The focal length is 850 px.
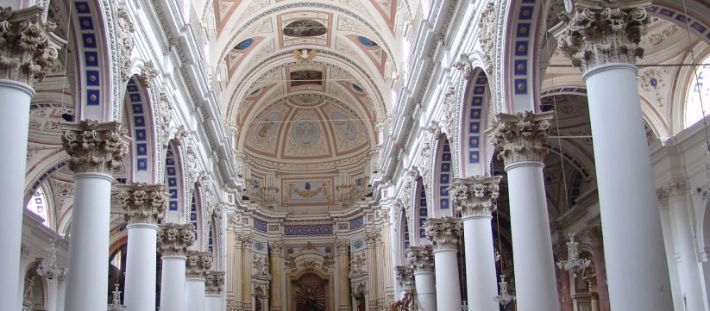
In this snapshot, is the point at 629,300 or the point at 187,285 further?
the point at 187,285

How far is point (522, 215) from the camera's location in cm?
1371

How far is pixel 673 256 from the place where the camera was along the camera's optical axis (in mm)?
19904

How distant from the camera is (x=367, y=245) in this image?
3869cm

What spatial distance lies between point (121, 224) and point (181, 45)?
615 inches

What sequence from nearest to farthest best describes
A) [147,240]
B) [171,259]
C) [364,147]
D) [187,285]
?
[147,240]
[171,259]
[187,285]
[364,147]

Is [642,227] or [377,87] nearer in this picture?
[642,227]

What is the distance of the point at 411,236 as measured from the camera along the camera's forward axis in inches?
1042

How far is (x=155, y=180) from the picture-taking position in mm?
16880

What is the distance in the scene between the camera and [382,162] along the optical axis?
115ft

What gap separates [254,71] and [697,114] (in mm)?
19130

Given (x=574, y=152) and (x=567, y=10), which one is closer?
(x=567, y=10)

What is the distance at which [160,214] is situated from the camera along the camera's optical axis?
16.9 metres

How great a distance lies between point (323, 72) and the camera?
37833mm

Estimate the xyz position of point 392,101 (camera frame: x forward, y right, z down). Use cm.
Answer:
(3329, 145, -213)

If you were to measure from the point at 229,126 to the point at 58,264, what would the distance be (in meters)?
9.16

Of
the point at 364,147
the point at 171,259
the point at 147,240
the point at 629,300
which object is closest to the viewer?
the point at 629,300

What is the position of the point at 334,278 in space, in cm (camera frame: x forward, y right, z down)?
(4051, -100, 587)

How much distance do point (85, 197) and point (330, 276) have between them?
28.1 meters

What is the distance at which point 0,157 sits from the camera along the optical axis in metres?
9.13

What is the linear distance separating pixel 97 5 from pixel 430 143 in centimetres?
1114

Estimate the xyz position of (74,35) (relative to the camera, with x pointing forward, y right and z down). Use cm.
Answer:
(1342, -452, -193)

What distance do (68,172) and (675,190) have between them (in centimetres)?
1904
